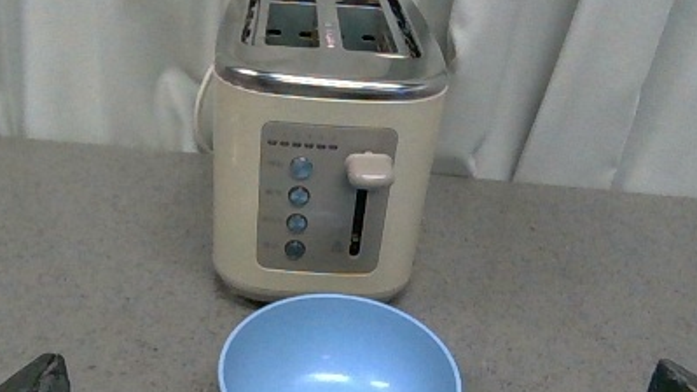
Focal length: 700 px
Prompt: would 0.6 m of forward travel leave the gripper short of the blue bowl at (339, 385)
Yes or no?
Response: no

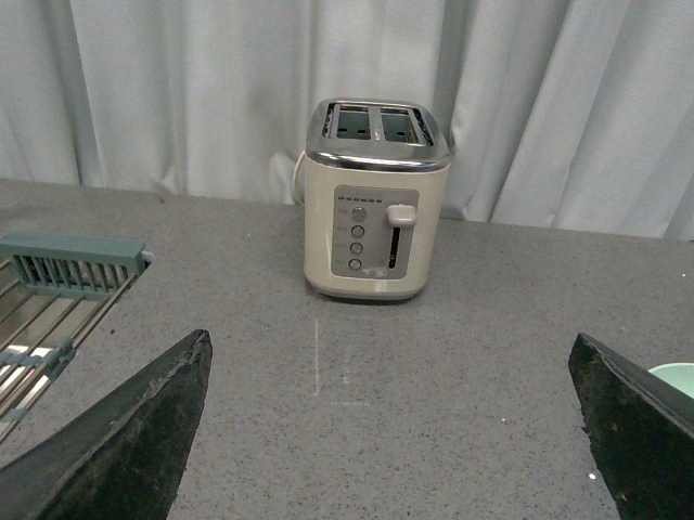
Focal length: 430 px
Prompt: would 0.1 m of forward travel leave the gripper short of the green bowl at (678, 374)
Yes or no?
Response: yes

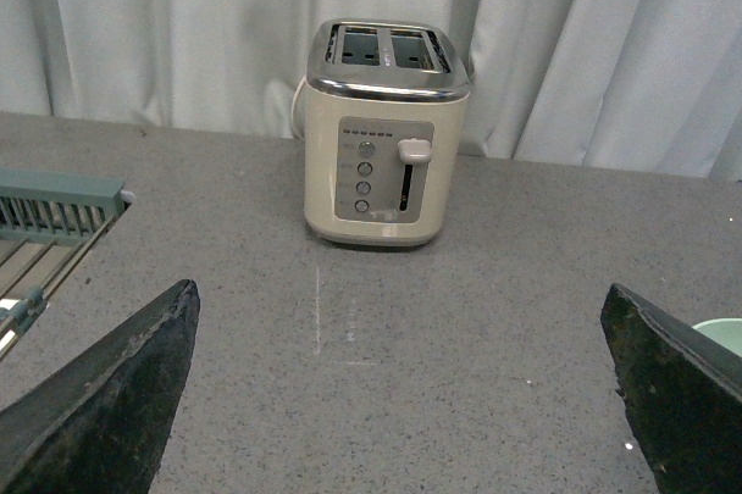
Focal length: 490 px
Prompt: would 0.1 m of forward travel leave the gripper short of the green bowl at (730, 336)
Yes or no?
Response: yes

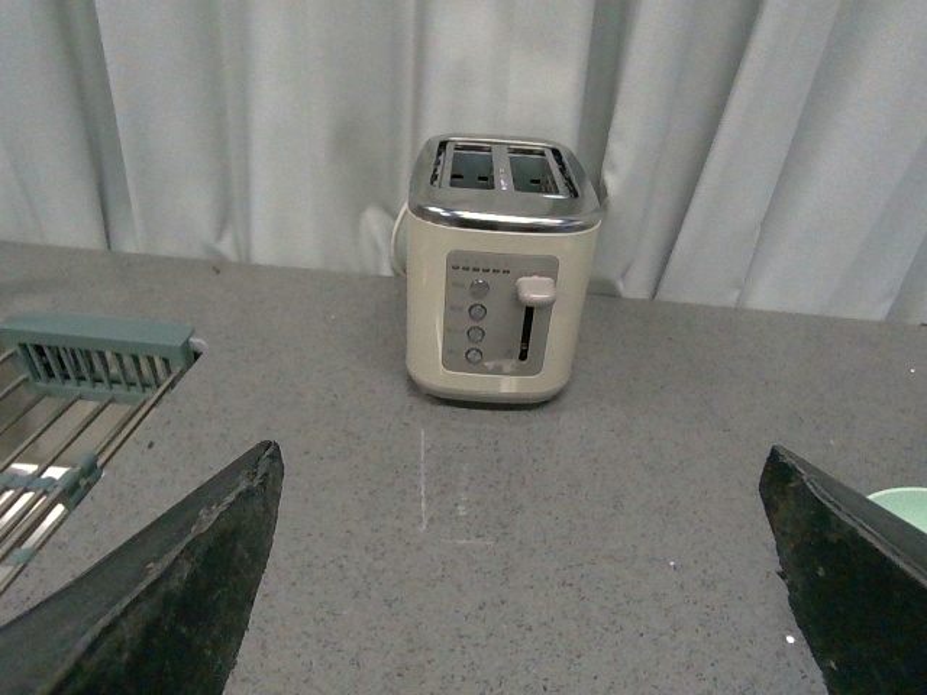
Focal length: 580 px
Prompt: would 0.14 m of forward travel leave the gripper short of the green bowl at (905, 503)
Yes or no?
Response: yes

